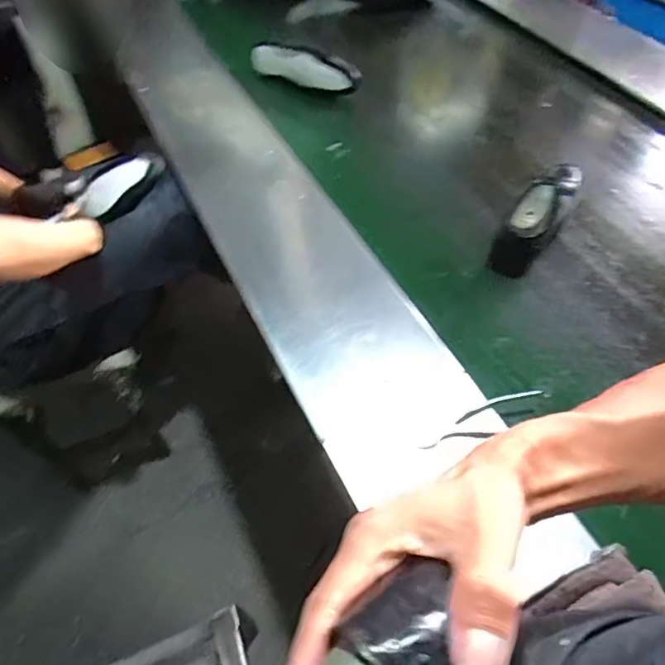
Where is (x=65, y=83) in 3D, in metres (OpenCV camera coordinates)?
(-0.989, -0.924, 1.921)

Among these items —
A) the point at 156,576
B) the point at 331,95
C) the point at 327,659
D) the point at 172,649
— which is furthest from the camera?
the point at 156,576

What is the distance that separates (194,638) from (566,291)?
2.938 ft

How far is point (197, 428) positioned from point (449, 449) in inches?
36.07

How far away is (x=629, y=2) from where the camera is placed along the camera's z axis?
83.38 inches

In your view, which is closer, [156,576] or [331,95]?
[331,95]

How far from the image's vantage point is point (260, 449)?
56.32 inches

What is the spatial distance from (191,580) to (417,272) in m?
1.00

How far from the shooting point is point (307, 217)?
0.93m

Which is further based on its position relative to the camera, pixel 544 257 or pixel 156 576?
pixel 156 576

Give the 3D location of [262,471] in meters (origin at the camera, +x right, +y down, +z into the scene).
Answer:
(-0.192, 0.383, 1.424)

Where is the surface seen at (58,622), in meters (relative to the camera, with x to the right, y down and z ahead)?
(-0.661, 0.699, 1.250)

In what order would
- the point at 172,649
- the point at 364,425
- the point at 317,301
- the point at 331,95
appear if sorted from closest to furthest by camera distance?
the point at 364,425 < the point at 317,301 < the point at 172,649 < the point at 331,95

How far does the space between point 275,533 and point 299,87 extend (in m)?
1.13

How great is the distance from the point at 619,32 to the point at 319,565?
153.9 centimetres

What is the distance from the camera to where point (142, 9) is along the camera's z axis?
143.3 cm

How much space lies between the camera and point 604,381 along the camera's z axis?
0.75 m

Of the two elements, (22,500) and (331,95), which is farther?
(22,500)

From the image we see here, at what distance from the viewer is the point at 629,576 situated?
1.759ft

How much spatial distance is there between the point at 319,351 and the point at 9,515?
120.0cm

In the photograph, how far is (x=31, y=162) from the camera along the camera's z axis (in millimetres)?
2065

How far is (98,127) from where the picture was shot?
2.08 m

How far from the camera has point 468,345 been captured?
0.78 m
